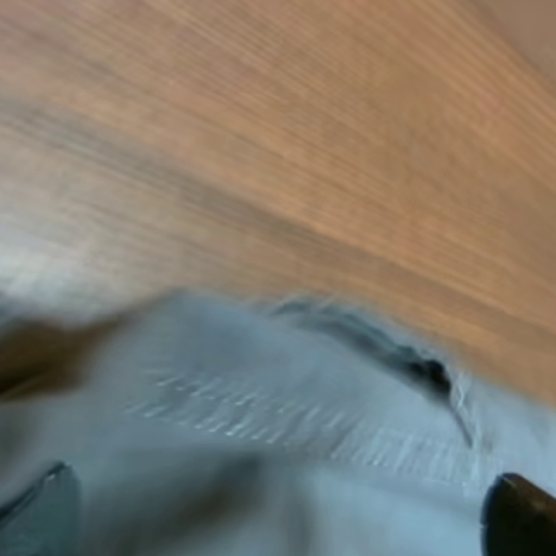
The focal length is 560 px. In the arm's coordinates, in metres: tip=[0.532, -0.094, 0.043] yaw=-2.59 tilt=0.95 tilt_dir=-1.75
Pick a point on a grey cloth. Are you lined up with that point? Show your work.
Grey cloth: at (301, 434)
Spot straight below the gripper: (129, 468)
Offset right in the picture ≈ 0.055 m
Offset up in the picture ≈ 0.007 m
Picture right, in the arm's axes = (cos(yaw), sin(yaw)) = (cos(-2.59), sin(-2.59)) = (-0.852, -0.524)
Picture up, in the arm's axes = (-sin(yaw), cos(yaw)) = (0.524, -0.852)
Move = offset right × picture right + offset up × picture up = 0.055 × (-0.852, -0.524) + 0.007 × (0.524, -0.852) = (-0.043, -0.035) m
Target = tip + move = (0.532, -0.094) + (-0.043, -0.035) = (0.489, -0.129) m
Length of the move = √((-0.043)² + (-0.035)²) = 0.055 m
Lined up (within 0.02 m)? 0.055 ≥ 0.02, so no
